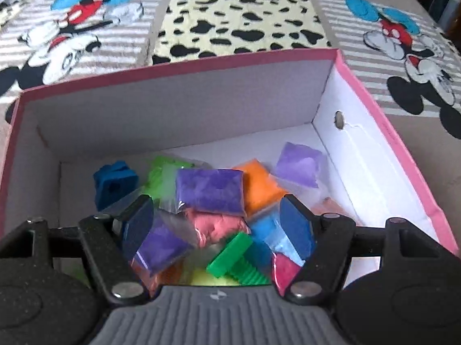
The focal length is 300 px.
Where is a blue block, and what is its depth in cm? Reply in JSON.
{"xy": [114, 186], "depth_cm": 24.6}
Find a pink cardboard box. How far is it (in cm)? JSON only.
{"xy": [179, 69], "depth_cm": 23.5}
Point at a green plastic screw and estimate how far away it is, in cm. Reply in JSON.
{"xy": [231, 258], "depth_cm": 20.6}
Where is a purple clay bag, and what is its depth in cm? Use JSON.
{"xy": [212, 190], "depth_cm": 24.5}
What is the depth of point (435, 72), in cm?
42.6
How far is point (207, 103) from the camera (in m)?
0.27
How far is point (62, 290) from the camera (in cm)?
5.5
